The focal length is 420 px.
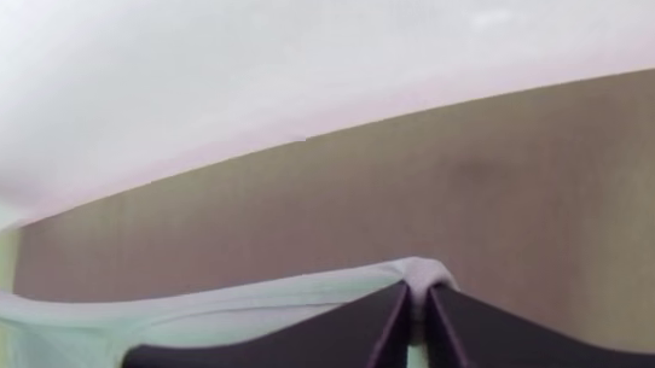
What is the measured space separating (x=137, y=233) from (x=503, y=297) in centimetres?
26.9

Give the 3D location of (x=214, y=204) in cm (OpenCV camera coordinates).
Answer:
(-7.6, 1.3, 27.1)

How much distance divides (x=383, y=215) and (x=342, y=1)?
0.360ft

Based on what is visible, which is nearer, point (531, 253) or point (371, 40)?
point (531, 253)

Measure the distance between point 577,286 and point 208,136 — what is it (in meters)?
0.247

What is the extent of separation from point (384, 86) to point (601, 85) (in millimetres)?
122

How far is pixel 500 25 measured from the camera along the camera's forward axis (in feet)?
0.636

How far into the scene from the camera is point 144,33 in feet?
0.671

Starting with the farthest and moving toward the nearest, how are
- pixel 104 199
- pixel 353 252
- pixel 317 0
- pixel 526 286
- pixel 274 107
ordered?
1. pixel 104 199
2. pixel 274 107
3. pixel 353 252
4. pixel 317 0
5. pixel 526 286

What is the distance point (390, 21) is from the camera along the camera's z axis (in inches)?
7.86

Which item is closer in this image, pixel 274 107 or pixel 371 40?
pixel 371 40

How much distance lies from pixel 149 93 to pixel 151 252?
11.6 centimetres

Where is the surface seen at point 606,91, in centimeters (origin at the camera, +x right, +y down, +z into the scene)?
(13.8, -4.8, 17.1)

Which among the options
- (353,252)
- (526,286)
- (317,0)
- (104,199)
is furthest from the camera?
(104,199)

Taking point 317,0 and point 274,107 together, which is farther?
point 274,107

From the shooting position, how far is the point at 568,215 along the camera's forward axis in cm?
16.6

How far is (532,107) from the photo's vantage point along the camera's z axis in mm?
189

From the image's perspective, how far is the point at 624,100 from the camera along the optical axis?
0.165m

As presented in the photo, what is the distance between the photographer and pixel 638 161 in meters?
0.155

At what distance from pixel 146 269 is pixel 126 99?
0.123m

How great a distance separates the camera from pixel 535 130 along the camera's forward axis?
0.605ft

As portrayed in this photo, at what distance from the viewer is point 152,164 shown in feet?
1.044

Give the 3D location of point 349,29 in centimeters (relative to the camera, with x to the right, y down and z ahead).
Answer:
(0.9, -8.1, 20.7)
